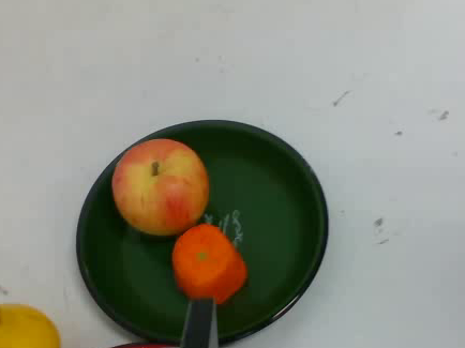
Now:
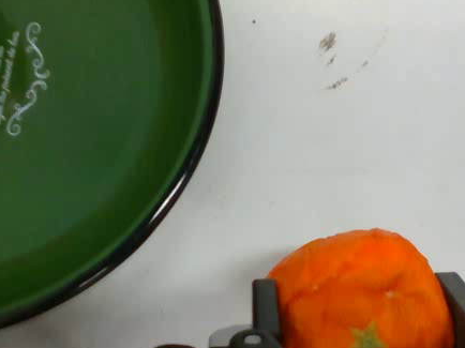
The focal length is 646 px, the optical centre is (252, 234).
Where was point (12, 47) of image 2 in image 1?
[225, 221]
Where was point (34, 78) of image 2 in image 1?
[236, 236]
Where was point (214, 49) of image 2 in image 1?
[325, 224]
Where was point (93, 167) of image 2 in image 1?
[264, 277]
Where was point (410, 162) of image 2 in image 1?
[420, 280]
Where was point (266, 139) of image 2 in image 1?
[347, 267]
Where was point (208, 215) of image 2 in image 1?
[318, 302]
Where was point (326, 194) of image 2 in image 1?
[377, 294]
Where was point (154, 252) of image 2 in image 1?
[292, 318]
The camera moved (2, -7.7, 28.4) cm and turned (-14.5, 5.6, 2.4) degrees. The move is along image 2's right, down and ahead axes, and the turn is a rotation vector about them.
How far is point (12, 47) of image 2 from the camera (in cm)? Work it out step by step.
In image 1: (225, 221)
Lens distortion: small
Without the rotation = (225, 221) rotated by (14.5, -5.6, -2.4) degrees = (155, 55)
Disparity in x = 155 - 12 = 143 px
Pixels from centre = 155 - 252 = -97 px
Depth = (focal length × move right - pixels from centre × move ahead) / disparity = (646 × 2 - (-97) × 28.4) / 143 = (1292 - (-2754.8)) / 143 = 4046.8 / 143 = 28.3 cm
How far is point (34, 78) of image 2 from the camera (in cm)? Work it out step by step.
In image 1: (236, 236)
Lens distortion: small
Without the rotation = (236, 236) rotated by (14.5, -5.6, -2.4) degrees = (167, 70)
Disparity in x = 167 - 34 = 133 px
Pixels from centre = 167 - 252 = -85 px
Depth = (focal length × move right - pixels from centre × move ahead) / disparity = (646 × 2 - (-85) × 28.4) / 133 = (1292 - (-2414)) / 133 = 3706 / 133 = 27.9 cm
